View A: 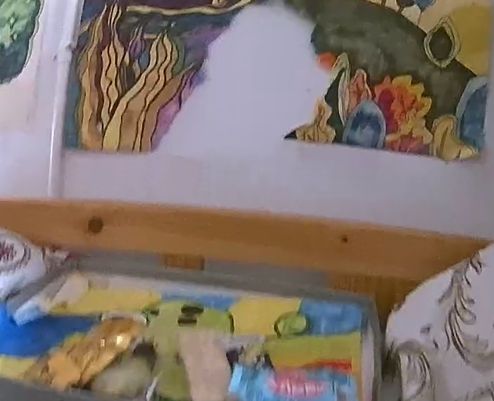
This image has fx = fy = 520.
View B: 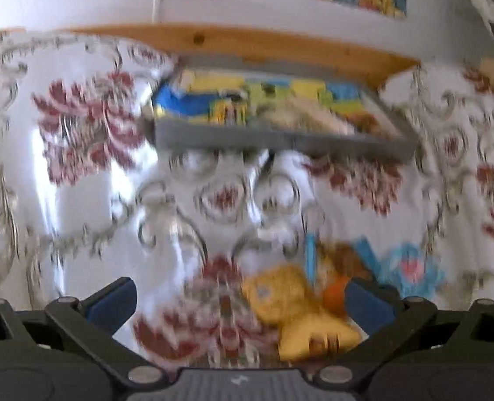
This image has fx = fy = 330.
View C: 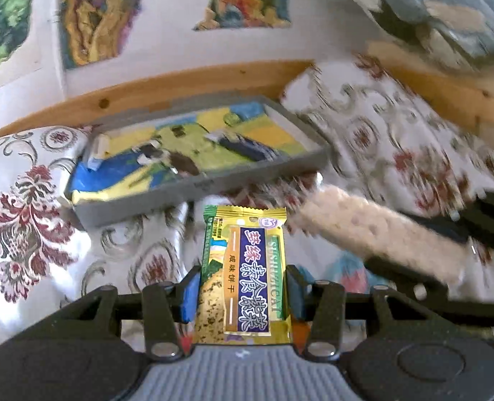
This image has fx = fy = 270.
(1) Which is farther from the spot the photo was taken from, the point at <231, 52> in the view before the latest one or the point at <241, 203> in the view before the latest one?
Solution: the point at <231, 52> in the view before the latest one
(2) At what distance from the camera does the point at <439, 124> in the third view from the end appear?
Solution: roughly 61.2 cm
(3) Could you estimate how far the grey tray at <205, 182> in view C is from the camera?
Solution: roughly 31.8 cm
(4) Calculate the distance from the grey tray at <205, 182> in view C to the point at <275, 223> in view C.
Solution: roughly 17.3 cm
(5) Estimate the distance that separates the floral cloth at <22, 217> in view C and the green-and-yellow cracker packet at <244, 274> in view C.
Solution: roughly 31.0 cm
